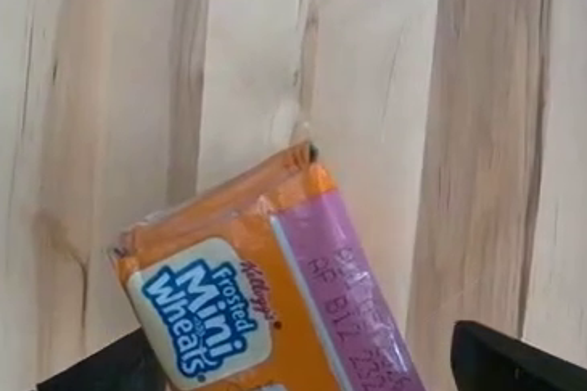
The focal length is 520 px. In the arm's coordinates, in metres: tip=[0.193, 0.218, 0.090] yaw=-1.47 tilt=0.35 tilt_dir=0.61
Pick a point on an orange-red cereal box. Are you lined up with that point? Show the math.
Orange-red cereal box: pixel (245, 274)
Going straight down, the gripper lands at: (316, 341)
Gap right in the image ≈ -0.010 m
Gap up in the image ≈ 0.016 m
Image right, in the arm's axes = (cos(yaw), sin(yaw)) = (cos(-1.47), sin(-1.47)) = (0.101, -0.995)
Image up, in the arm's axes = (-sin(yaw), cos(yaw)) = (0.995, 0.101)
Move = gap right · image right + gap up · image up = -0.010 · (0.101, -0.995) + 0.016 · (0.995, 0.101) = (0.015, 0.012) m
Goal = tip + move = (0.193, 0.218) + (0.015, 0.012) = (0.208, 0.230) m
Distance to move = √(0.015² + 0.012²) = 0.019 m
Lined up (within 0.02 m)? 0.019 < 0.02, so yes
